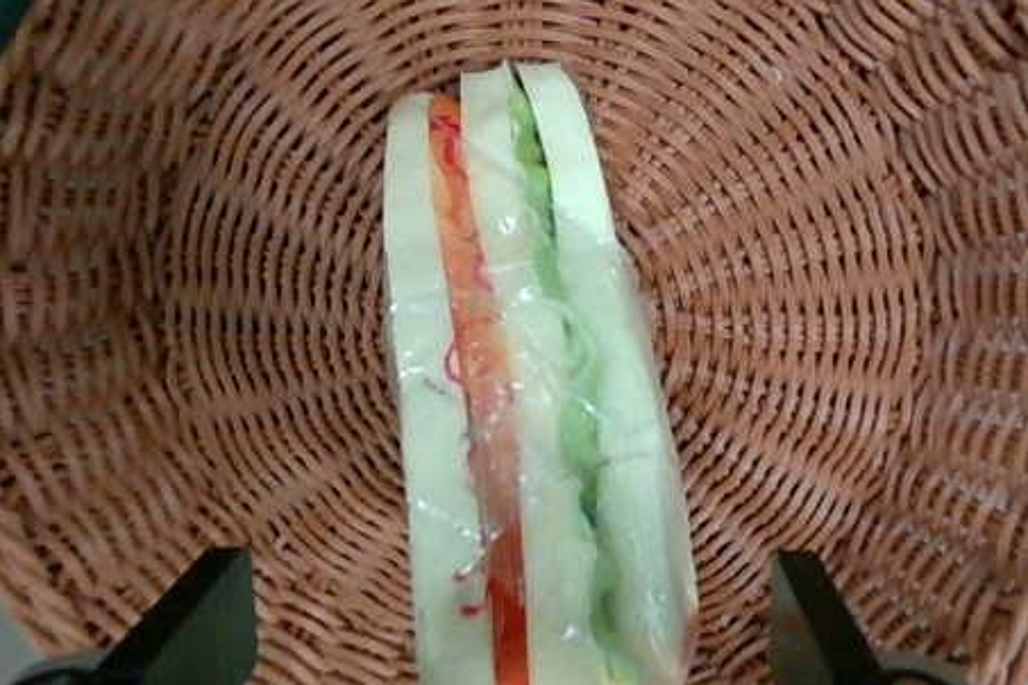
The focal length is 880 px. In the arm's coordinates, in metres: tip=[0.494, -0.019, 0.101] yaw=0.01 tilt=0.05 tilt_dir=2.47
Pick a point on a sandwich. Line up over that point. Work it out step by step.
Sandwich: pixel (520, 450)
Going straight down, the gripper lands at: (519, 563)
Error right in the picture ≈ 0.001 m
Error up in the picture ≈ 0.022 m
Picture right, in the arm's axes = (cos(yaw), sin(yaw)) = (cos(0.01), sin(0.01)) = (1.000, 0.010)
Picture up, in the arm's axes = (-sin(yaw), cos(yaw)) = (-0.010, 1.000)
Move = error right · picture right + error up · picture up = 0.001 · (1.000, 0.010) + 0.022 · (-0.010, 1.000) = (0.001, 0.022) m
Goal = tip + move = (0.494, -0.019) + (0.001, 0.022) = (0.495, 0.003) m
Length of the move = √(0.001² + 0.022²) = 0.022 m
Lined up before the move (within 0.02 m)? 0.022 ≥ 0.02, so no
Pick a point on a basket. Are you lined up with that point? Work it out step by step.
Basket: pixel (897, 180)
Going straight down, the gripper lands at: (519, 563)
Error right in the picture ≈ 0.094 m
Error up in the picture ≈ 0.068 m
Picture right, in the arm's axes = (cos(yaw), sin(yaw)) = (cos(0.01), sin(0.01)) = (1.000, 0.010)
Picture up, in the arm's axes = (-sin(yaw), cos(yaw)) = (-0.010, 1.000)
Move = error right · picture right + error up · picture up = 0.094 · (1.000, 0.010) + 0.068 · (-0.010, 1.000) = (0.093, 0.069) m
Goal = tip + move = (0.494, -0.019) + (0.093, 0.069) = (0.587, 0.050) m
Length of the move = √(0.093² + 0.069²) = 0.116 m
Lined up (within 0.02 m)? 0.116 ≥ 0.02, so no
